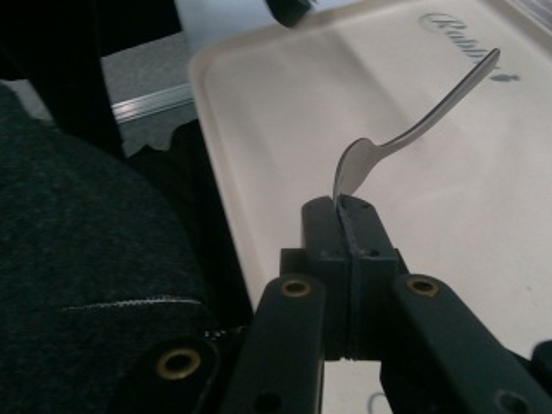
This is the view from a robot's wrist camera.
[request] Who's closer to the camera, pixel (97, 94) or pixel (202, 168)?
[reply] Pixel (202, 168).
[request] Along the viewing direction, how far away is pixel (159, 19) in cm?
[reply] 132.4 cm.
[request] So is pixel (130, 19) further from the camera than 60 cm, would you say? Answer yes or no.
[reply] Yes.
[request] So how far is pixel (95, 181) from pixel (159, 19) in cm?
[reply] 128.3 cm.
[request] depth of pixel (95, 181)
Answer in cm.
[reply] 24.6 cm.
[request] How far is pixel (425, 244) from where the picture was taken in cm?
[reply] 20.2 cm.
